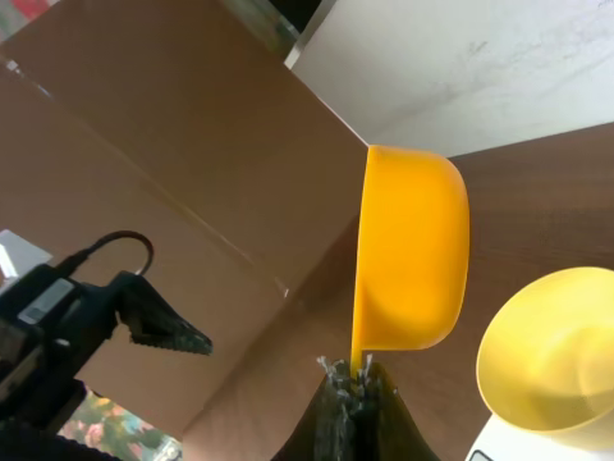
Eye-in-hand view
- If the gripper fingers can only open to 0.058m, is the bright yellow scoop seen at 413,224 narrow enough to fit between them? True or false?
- true
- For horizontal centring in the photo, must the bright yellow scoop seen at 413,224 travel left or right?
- left
